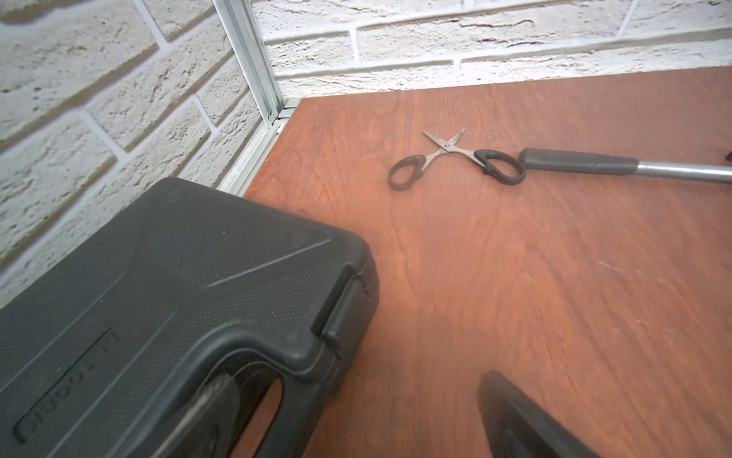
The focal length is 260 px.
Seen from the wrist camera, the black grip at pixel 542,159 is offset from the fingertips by 16 centimeters right.
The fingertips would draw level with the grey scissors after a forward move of 19 centimeters.
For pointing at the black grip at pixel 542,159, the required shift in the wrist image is up.
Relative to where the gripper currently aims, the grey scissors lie 12 centimeters right and 4 centimeters up.
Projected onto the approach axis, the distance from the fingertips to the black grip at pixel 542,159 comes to 17 centimeters.
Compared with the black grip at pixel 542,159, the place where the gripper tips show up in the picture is lower.
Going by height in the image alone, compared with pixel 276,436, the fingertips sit higher.
